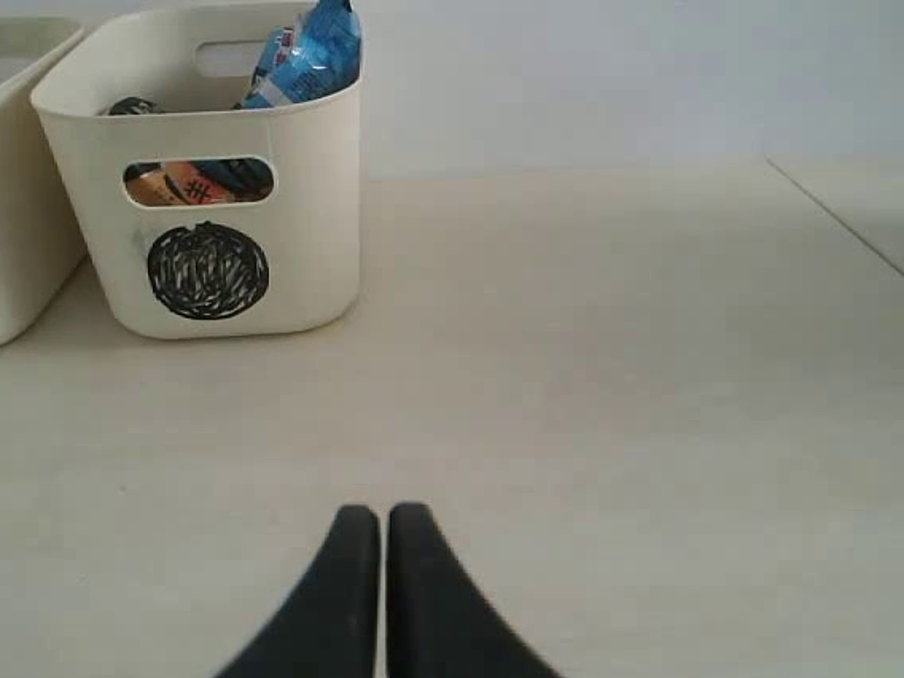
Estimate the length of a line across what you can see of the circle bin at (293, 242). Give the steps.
Real size ≈ 16.0 cm
Edges: (64, 179), (359, 163)
Apparent size = √((359 - 64)² + (179 - 163)²) = 295 px
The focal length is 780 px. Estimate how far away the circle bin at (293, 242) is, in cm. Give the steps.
Depth = focal length × real size / apparent size = 780 × 16.0 / 295 = 42.3 cm
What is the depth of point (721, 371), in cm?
44.1
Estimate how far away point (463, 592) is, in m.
0.090
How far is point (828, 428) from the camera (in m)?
0.399
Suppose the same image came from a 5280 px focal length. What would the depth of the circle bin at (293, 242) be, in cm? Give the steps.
Depth = focal length × real size / apparent size = 5280 × 16.0 / 295 = 286.4 cm
